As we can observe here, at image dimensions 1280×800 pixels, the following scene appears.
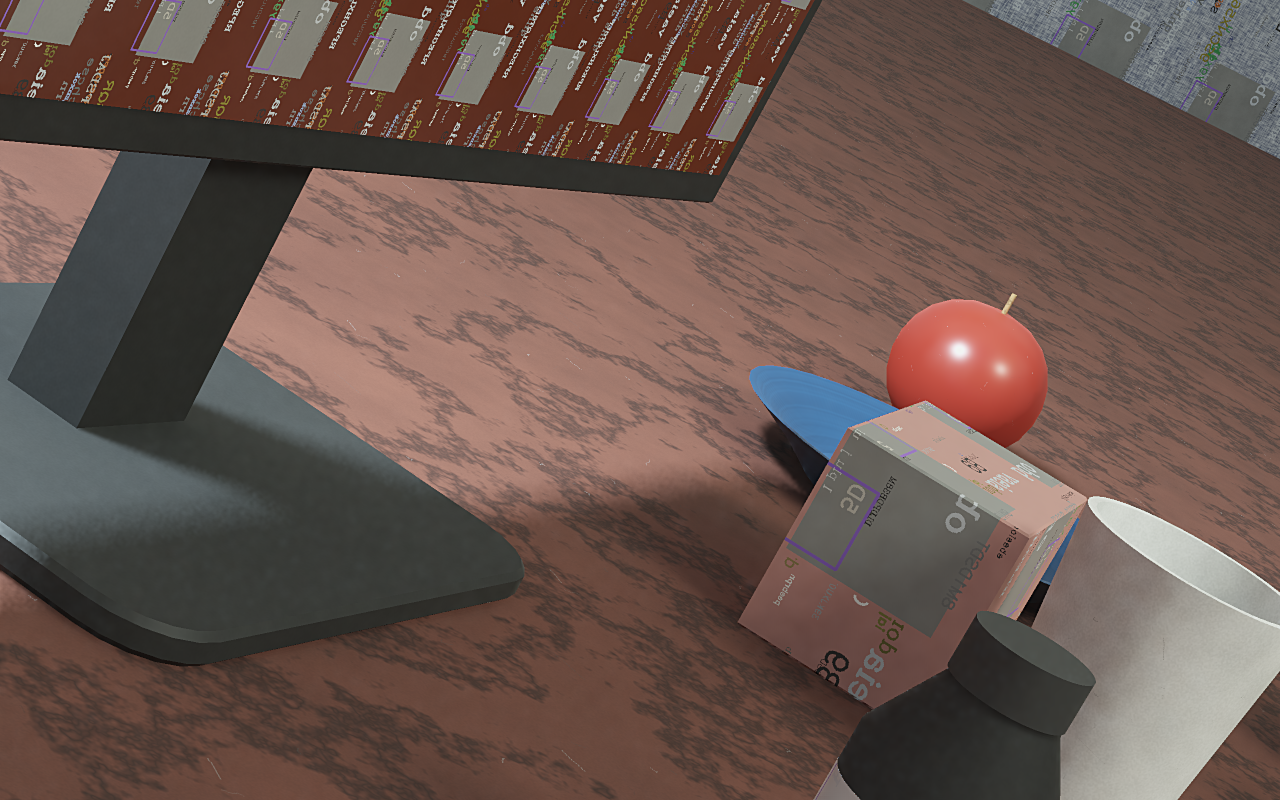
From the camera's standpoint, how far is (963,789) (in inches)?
25.06

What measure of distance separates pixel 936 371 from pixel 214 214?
624mm

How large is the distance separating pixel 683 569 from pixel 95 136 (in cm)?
34.9

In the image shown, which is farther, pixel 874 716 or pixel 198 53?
pixel 198 53

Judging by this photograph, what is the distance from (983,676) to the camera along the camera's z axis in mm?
642

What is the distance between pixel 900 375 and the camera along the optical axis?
54.02 inches

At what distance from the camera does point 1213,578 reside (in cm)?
92.2

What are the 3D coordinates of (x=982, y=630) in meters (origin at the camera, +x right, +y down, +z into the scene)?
(0.075, 0.050, 0.646)

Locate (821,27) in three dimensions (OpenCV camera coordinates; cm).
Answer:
(19.1, -39.2, 311.5)

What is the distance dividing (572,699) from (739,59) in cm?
28.8

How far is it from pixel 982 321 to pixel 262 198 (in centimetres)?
61.9

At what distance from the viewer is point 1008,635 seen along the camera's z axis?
2.133ft

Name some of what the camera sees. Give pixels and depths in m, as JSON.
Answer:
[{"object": "box", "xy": [907, 551], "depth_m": 0.945}]

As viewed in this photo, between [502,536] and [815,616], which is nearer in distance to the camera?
[502,536]

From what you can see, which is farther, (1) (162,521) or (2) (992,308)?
(2) (992,308)

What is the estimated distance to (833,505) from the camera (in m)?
0.951

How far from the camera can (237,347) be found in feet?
3.173

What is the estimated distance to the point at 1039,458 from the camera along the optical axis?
149.8 centimetres
